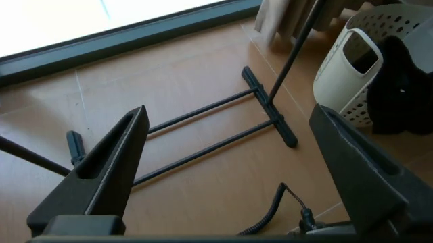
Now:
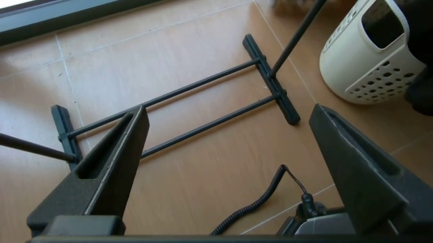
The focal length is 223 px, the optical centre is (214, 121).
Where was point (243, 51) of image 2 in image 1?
[243, 81]
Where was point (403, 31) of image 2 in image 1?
[377, 57]
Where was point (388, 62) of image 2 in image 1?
[370, 85]
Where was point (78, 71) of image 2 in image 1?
[92, 101]
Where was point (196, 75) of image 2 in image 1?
[199, 103]
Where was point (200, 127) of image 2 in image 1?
[203, 150]
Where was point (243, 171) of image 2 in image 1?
[245, 192]
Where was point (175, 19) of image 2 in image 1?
[180, 56]
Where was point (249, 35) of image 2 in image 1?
[247, 67]
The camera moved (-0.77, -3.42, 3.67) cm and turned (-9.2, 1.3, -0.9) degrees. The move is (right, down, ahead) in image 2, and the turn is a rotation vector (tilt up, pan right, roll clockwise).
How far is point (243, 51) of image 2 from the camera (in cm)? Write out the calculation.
Match in image 1: (243, 81)
Lens distortion: small
Without the rotation = (243, 81) rotated by (9.2, -1.3, 0.9) degrees = (240, 43)
Parallax in y = 43 - 51 = -8 px, too small to triangulate
Estimated depth: about 65.9 cm
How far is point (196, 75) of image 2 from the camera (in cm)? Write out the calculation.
Match in image 1: (199, 103)
Lens distortion: small
Without the rotation = (199, 103) rotated by (9.2, -1.3, 0.9) degrees = (194, 66)
Parallax in y = 66 - 75 = -9 px, too small to triangulate
Estimated depth: about 61.5 cm
